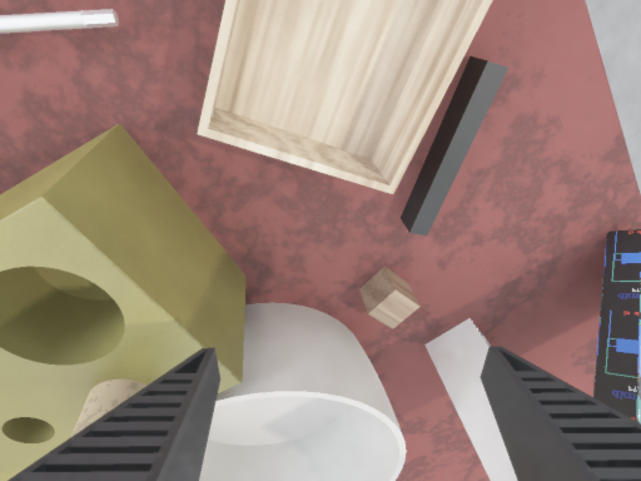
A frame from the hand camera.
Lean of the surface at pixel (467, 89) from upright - 1 degree
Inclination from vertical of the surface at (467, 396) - 0 degrees
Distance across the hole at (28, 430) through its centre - 18 millimeters
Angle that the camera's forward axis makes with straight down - 34 degrees
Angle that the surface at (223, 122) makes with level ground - 90 degrees
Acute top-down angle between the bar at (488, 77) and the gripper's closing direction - 74 degrees
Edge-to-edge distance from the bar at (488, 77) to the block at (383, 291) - 31 millimeters
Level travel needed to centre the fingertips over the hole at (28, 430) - 129 millimeters
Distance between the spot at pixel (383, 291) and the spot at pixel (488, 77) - 113 millimeters
